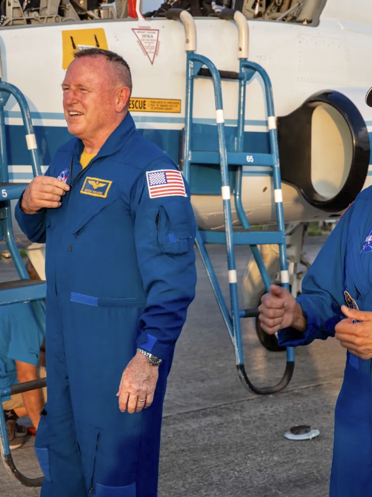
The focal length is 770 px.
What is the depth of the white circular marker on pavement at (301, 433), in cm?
493.0
